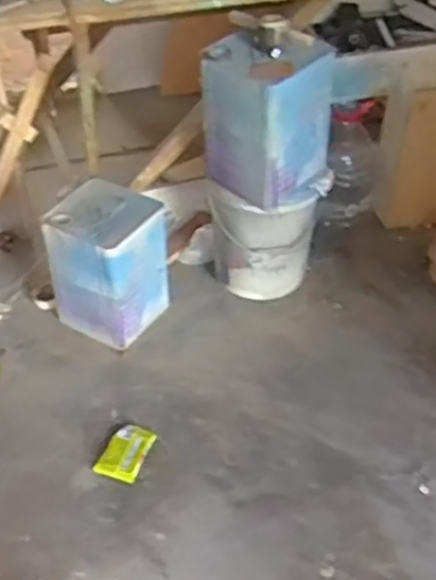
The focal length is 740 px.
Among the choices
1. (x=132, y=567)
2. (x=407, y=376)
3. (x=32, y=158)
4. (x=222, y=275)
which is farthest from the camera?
(x=32, y=158)

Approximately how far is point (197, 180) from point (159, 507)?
1.110 meters

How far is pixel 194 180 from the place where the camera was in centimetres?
234.0

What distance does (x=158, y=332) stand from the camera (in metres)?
1.991

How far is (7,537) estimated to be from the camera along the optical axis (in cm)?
152.5

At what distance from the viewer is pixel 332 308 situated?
2055mm

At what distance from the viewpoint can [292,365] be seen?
6.533 feet

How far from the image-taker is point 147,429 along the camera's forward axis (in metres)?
1.746

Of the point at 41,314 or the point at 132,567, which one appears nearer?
the point at 132,567

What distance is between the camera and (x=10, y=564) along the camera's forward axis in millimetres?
1482

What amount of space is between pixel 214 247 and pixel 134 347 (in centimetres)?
38.0

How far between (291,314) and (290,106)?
62.8 centimetres

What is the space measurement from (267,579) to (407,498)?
1.179ft

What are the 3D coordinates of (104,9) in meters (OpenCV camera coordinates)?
(-0.242, -0.600, 1.581)

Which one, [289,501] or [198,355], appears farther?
[198,355]

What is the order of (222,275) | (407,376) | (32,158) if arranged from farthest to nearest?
1. (32,158)
2. (222,275)
3. (407,376)

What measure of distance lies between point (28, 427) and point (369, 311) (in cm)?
96.5

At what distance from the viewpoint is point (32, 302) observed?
202.7 cm

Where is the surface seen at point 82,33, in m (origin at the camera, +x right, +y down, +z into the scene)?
(-0.310, -0.586, 1.689)

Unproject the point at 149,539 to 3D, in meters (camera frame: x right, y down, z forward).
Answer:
(-0.144, 0.521, 1.538)

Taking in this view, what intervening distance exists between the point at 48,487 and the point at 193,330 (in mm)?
598

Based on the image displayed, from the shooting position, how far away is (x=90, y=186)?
1.915 m

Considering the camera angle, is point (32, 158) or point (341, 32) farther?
point (32, 158)
